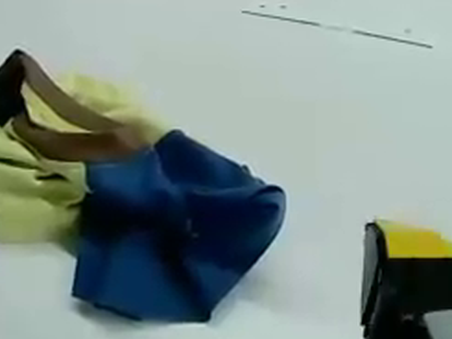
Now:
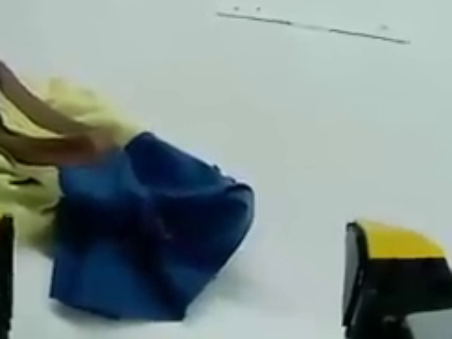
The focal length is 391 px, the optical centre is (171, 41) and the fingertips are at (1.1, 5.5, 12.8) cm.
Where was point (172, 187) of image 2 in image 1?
[201, 186]
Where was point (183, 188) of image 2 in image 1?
[213, 188]
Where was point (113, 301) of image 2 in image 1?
[137, 301]
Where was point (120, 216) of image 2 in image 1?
[148, 214]
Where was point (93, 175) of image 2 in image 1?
[120, 172]
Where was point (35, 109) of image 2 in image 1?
[62, 103]
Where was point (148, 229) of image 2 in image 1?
[175, 228]
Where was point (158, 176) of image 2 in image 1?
[188, 175]
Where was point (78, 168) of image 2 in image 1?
[105, 165]
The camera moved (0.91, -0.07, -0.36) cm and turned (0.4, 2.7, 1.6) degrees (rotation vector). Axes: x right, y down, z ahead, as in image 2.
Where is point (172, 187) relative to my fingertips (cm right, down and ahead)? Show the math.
Match in image 1: (201, 186)
Lens distortion: too large to triangulate
Estimated depth ≈ 20.6 cm
Right of the camera ≈ 0.0 cm
Down from the camera ≈ 8.1 cm
Offset = (right, down, depth) − fingertips = (0.0, 8.1, 20.6) − (1.1, 5.5, 12.8) = (-1.1, 2.6, 7.8) cm
Would the fingertips close on that exact spot? no
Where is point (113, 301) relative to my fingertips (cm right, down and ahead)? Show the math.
Match in image 1: (137, 301)
Lens distortion: too large to triangulate
Estimated depth ≈ 18.0 cm
Right of the camera ≈ -3.2 cm
Down from the camera ≈ 14.4 cm
Offset = (right, down, depth) − fingertips = (-3.2, 14.4, 18.0) − (1.1, 5.5, 12.8) = (-4.3, 8.9, 5.2) cm
Would the fingertips close on that exact spot? no
